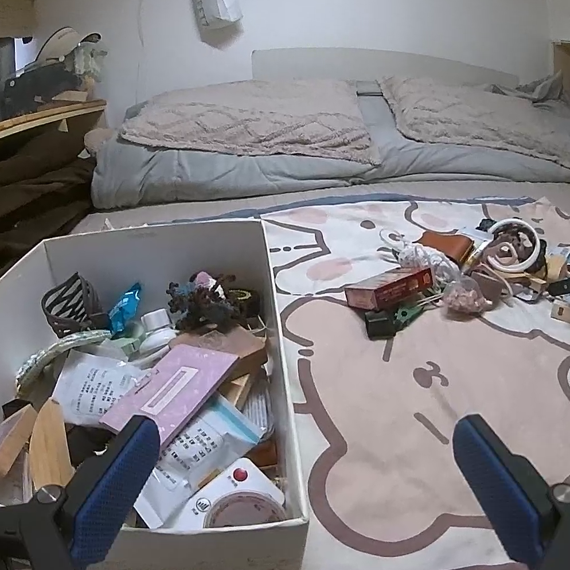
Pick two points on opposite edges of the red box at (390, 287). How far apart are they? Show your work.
True span ~ 10.3 cm
Endpoints: (347, 303), (432, 273)
Span in pixels = sqrt((432 - 347)**2 + (303 - 273)**2) = 90 px
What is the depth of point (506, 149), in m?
0.876
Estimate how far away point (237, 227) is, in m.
0.347
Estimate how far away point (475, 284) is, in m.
0.373
